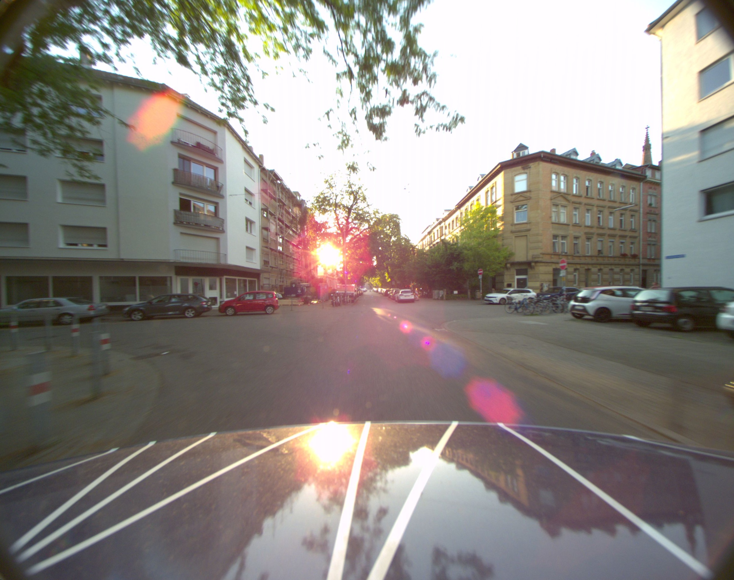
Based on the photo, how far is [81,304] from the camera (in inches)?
556

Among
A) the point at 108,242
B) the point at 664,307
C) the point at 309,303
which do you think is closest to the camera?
the point at 664,307

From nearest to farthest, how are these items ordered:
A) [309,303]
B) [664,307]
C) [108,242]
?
[664,307] < [108,242] < [309,303]

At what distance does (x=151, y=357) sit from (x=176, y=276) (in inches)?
544

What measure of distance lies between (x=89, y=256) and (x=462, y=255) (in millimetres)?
29126

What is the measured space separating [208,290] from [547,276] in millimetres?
32326

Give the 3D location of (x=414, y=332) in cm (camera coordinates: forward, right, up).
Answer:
(992, 178, -150)

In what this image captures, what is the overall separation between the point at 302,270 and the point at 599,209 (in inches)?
1636

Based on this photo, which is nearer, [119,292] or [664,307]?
[664,307]

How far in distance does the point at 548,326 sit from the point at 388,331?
252 inches

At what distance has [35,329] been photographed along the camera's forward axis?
12.6m

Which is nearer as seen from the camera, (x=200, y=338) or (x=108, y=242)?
(x=200, y=338)

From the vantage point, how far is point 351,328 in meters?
10.7

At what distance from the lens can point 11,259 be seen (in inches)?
588

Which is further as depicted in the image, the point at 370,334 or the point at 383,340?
the point at 370,334

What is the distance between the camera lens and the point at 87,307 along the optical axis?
1347cm

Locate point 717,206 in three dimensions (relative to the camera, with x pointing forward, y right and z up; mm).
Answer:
(11615, 15712, 3884)

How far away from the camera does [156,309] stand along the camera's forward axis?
47.3ft

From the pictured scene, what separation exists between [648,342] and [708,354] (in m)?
1.33

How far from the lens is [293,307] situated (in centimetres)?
2313

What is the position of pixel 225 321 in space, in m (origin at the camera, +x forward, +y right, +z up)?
(14.03, -7.76, -1.55)

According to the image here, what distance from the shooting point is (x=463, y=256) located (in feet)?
90.8

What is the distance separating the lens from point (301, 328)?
1090 centimetres
